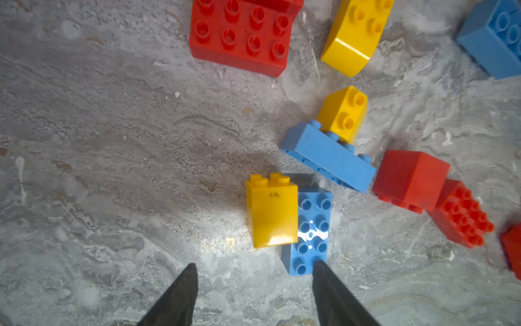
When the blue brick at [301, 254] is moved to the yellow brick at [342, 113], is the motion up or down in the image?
up

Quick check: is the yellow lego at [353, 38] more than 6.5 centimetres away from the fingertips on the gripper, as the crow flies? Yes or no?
yes

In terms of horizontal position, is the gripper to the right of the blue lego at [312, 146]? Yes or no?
no

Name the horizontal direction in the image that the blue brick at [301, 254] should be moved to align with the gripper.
left

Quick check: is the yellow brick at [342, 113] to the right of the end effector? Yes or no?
yes

